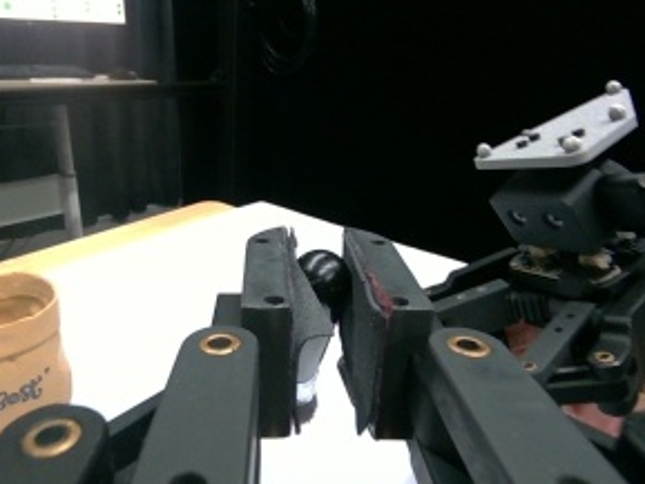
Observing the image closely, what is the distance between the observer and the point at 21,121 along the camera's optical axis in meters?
1.670

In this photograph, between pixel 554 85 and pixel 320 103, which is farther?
pixel 320 103

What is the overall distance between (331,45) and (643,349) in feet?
4.552

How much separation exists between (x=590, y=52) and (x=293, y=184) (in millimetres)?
872

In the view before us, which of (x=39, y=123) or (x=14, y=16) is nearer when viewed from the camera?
(x=14, y=16)

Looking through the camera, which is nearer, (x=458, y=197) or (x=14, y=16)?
(x=458, y=197)

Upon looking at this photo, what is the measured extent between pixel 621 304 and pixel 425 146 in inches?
44.97

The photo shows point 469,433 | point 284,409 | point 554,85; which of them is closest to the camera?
point 469,433

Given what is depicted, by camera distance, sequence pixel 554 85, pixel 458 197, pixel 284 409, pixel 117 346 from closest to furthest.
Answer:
pixel 284 409
pixel 117 346
pixel 554 85
pixel 458 197

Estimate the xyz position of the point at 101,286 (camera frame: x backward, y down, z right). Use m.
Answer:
(-0.435, 0.042, -0.208)

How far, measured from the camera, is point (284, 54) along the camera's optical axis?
5.039ft

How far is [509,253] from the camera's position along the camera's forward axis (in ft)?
0.847

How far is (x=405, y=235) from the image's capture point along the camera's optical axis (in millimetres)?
1391

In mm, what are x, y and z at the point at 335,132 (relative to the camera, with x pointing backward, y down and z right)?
(-1469, -327, 35)

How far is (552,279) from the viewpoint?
22.3cm

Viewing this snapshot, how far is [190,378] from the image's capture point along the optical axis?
0.062 metres

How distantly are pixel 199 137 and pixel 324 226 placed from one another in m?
1.086

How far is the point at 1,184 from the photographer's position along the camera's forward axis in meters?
1.642

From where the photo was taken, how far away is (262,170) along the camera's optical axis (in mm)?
1681

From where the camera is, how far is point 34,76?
1329mm

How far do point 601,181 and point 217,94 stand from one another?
4.854 feet

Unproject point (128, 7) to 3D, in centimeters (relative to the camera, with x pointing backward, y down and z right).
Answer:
(-181.3, -91.2, -75.5)

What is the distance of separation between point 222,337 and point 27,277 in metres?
0.273
